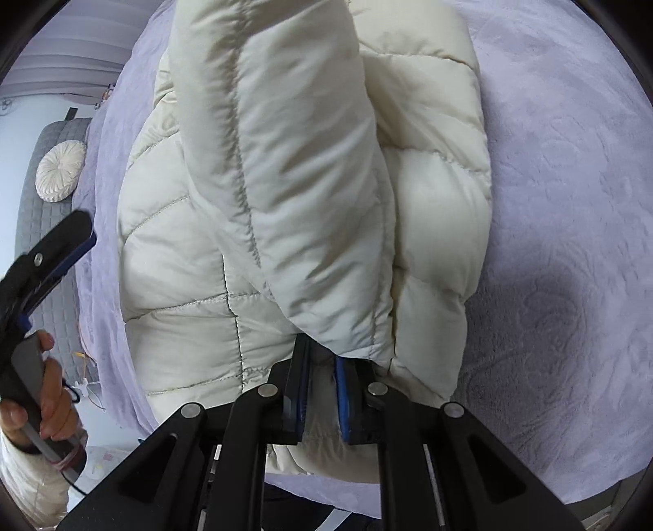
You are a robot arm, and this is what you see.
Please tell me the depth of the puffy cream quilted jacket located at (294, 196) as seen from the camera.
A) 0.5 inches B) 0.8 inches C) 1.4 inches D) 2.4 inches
D
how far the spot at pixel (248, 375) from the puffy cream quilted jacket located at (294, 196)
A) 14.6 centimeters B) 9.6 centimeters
B
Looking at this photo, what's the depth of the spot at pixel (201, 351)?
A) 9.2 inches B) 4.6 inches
B
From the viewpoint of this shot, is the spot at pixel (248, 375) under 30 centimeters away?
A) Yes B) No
A
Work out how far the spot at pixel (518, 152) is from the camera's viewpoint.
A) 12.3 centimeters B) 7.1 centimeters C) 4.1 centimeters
B
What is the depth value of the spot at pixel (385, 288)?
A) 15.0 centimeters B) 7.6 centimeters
B
